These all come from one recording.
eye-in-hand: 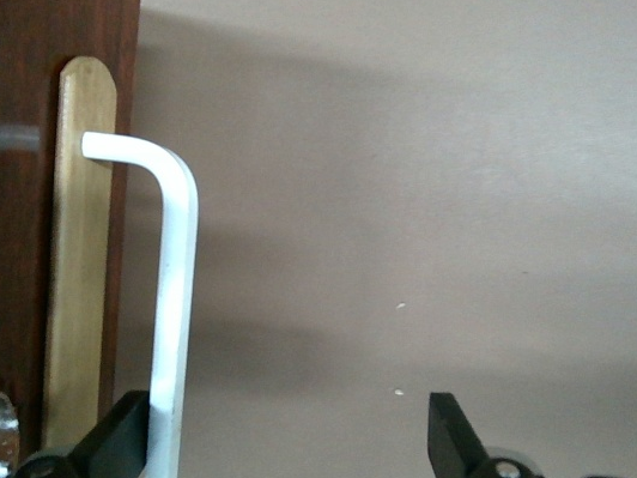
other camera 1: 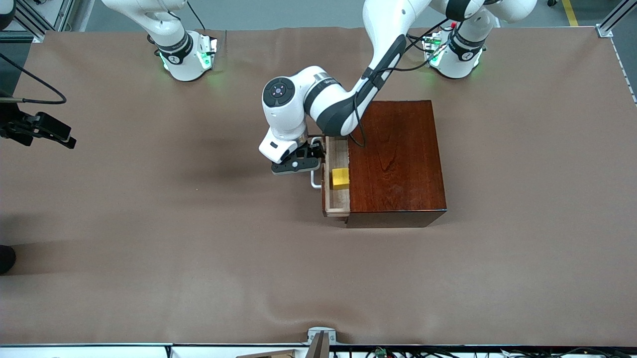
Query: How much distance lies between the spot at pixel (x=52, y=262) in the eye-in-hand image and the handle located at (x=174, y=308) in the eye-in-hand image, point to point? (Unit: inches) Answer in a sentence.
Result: They're about 1.5 inches apart.
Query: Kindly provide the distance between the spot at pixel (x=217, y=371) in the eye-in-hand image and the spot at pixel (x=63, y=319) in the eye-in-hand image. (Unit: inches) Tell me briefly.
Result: Somewhere around 6.6 inches.
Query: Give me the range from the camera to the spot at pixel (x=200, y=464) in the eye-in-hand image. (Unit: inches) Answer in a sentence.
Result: Its depth is about 11.7 inches.
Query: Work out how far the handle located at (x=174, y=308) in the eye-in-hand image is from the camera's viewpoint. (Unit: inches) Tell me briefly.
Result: Looks like 5.3 inches.
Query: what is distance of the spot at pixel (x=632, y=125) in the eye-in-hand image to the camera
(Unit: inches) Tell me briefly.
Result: About 10.4 inches.
